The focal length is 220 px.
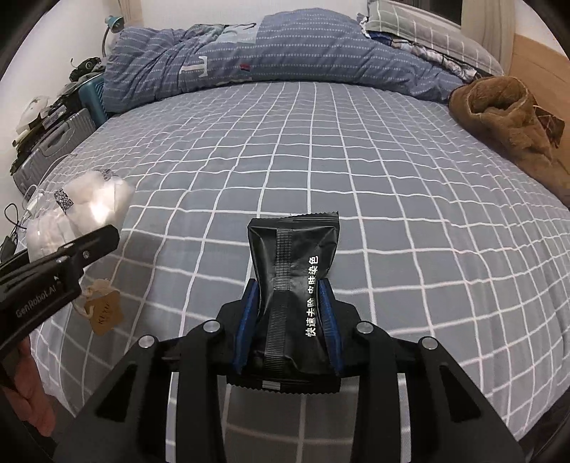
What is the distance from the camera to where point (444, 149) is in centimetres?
31.8

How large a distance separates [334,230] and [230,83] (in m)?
0.809

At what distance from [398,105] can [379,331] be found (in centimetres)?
64.4

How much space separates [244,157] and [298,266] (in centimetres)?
21.9

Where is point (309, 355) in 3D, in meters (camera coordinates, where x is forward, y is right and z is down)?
(0.088, 0.009, 0.056)

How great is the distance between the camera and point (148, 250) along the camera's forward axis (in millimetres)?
193

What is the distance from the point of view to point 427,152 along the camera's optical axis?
0.999 feet

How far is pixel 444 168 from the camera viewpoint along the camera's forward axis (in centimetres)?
27.1

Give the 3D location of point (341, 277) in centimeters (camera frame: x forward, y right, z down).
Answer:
(16.9, 4.1, 3.6)

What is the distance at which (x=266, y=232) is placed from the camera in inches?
5.47

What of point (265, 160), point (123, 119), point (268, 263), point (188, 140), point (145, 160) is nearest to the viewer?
point (268, 263)

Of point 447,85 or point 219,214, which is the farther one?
point 447,85

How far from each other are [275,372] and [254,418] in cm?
6.3

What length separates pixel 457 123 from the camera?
435 mm

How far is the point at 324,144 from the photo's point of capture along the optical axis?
0.312 m

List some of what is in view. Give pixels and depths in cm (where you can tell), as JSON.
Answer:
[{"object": "black sachet", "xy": [292, 270], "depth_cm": 12.6}, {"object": "brown tag", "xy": [105, 312]}]

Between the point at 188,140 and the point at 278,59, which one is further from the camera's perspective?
the point at 278,59

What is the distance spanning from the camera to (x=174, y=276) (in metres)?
0.177
